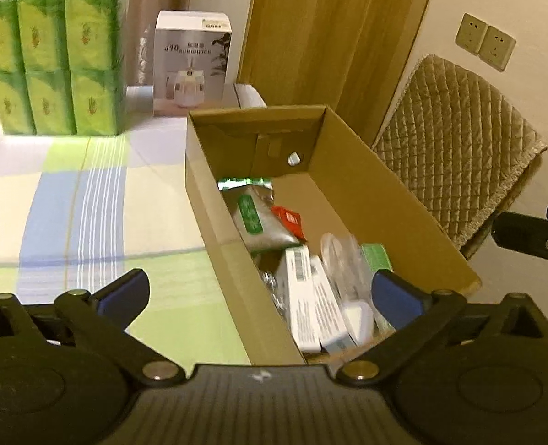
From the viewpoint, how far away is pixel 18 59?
0.39 m

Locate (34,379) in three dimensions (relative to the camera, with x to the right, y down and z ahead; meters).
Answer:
(-0.046, 0.032, 0.050)

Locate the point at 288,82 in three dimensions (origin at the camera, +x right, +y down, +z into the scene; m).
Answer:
(0.039, -0.352, 0.812)

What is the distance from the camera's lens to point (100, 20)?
0.39 metres

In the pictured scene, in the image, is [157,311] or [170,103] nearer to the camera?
[157,311]

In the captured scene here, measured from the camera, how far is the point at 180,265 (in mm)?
408

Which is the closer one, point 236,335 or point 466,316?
point 466,316

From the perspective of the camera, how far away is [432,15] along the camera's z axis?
749mm

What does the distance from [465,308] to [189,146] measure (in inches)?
15.37

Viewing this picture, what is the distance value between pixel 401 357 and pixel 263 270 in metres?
0.30

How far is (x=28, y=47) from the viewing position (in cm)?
37.8

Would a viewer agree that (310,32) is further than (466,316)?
Yes

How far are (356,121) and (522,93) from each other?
1.717ft

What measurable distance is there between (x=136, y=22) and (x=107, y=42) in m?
1.05

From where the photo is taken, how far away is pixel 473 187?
0.68 meters

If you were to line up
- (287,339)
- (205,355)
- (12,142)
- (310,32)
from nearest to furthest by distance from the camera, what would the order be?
(287,339) → (205,355) → (12,142) → (310,32)

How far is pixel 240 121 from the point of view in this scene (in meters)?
0.44

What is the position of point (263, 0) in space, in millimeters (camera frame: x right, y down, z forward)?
(-18, -476, 624)

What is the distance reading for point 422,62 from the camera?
77.3 centimetres

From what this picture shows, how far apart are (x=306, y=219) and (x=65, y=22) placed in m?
0.47

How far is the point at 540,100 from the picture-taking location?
539mm

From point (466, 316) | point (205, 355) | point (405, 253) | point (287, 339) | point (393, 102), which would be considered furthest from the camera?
point (393, 102)

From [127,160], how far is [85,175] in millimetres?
75
